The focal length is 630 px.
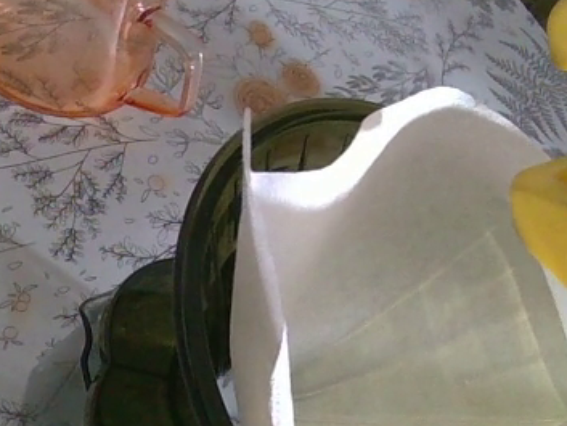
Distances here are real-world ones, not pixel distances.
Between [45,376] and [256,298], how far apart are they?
0.187 metres

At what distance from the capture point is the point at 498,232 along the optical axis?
0.156m

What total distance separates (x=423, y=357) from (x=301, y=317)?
0.115 feet

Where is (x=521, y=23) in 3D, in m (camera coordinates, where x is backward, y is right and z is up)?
(-0.597, 0.206, 0.165)

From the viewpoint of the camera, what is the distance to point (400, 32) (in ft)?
1.622

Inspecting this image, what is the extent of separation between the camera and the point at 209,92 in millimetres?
367

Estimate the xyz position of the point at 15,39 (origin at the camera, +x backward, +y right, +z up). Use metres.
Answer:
(-0.309, -0.136, 0.088)

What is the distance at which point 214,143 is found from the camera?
0.351 m

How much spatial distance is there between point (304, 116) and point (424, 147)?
0.028 meters

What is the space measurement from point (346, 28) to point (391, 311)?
13.23 inches

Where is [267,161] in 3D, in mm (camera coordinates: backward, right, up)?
(-132, -4, 10)

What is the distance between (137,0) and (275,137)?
16.7cm

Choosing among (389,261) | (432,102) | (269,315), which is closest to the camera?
(269,315)

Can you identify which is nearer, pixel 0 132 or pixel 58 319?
pixel 58 319

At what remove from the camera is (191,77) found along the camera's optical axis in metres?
0.276

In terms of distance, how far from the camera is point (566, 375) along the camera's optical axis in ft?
0.486

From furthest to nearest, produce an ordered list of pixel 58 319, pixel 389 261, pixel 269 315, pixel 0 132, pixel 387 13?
1. pixel 387 13
2. pixel 0 132
3. pixel 58 319
4. pixel 389 261
5. pixel 269 315

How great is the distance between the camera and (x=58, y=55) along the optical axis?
12.61 inches

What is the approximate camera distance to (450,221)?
0.157m

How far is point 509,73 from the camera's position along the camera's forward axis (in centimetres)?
55.0

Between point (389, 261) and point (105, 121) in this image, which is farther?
point (105, 121)

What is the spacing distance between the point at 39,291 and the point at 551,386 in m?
0.202
